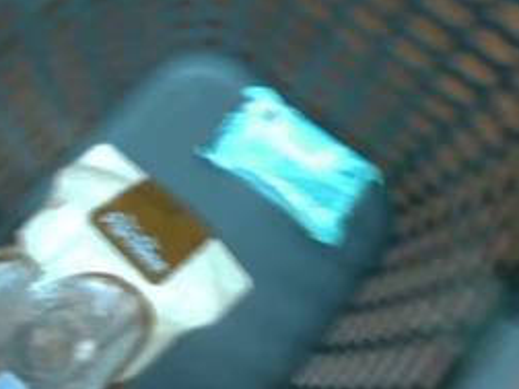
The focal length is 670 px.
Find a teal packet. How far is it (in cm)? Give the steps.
Position in the image: (277, 151)
Edges: (228, 117), (353, 207)
Size in pixels = √((353 - 228)² + (207 - 117)²) = 154 px
Actual size ≈ 11.9 cm
Depth = focal length · actual size / size in pixels = 670 · 11.9 / 154 = 51.8 cm
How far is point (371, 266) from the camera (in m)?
0.511
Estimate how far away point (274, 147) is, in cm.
50.7
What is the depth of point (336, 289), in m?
0.504
